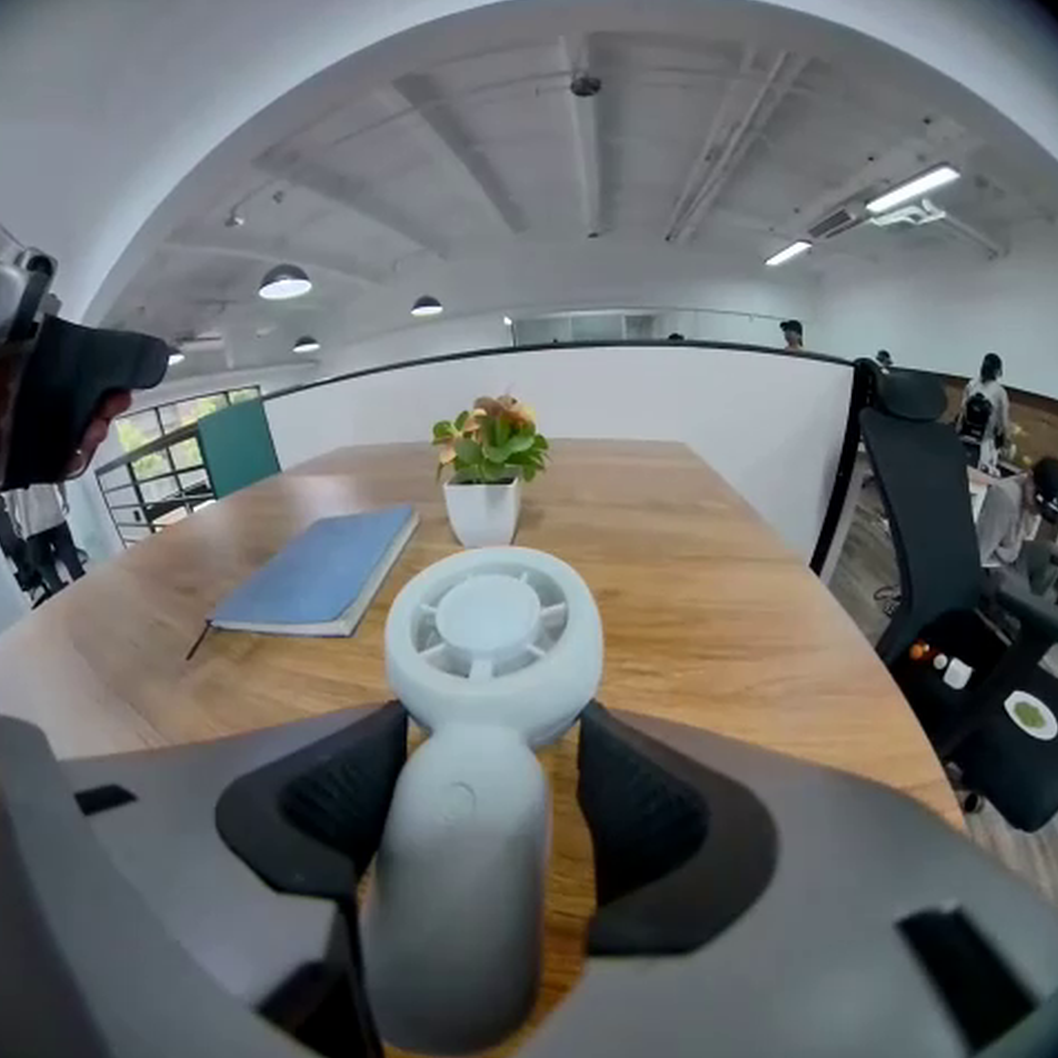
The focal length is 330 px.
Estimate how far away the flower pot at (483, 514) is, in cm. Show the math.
Actual size ≈ 6.9 cm
Edges: (447, 516), (518, 511)
Size in the image = √((518 − 447)² + (516 − 511)²) = 71 px
Distance from the camera = focal length × actual size / size in the image = 330 × 6.9 / 71 = 32.1 cm
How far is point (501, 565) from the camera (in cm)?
11.1
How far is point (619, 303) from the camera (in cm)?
474.1
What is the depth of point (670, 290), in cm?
444.9
